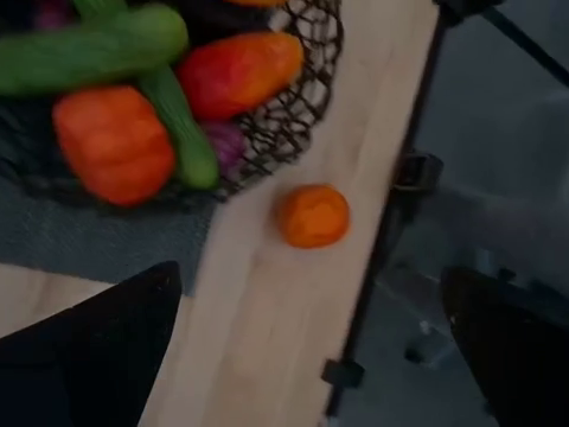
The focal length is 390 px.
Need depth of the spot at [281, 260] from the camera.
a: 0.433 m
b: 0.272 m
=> a
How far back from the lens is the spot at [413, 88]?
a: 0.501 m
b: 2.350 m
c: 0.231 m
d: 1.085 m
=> a
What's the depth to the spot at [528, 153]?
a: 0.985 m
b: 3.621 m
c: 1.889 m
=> c
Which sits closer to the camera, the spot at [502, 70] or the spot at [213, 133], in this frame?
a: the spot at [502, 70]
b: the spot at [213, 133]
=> b
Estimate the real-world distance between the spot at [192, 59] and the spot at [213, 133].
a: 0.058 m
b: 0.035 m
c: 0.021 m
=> a
